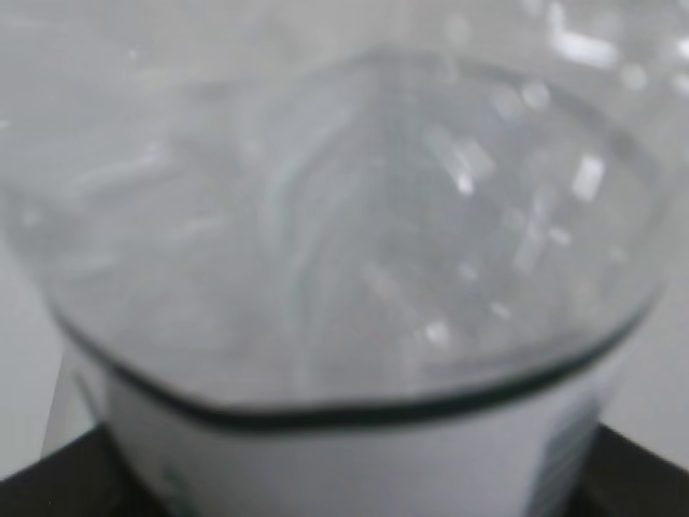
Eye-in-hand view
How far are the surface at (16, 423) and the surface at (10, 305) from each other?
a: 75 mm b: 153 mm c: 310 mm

a

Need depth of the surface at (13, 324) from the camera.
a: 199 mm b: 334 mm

b

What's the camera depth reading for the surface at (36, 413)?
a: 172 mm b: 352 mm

b

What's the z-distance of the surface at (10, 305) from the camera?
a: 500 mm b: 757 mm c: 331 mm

c

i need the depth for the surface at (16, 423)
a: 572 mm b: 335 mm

b

